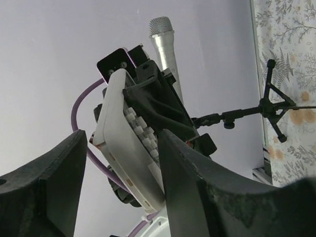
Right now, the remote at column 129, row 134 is 0.7 in from the gripper tips.
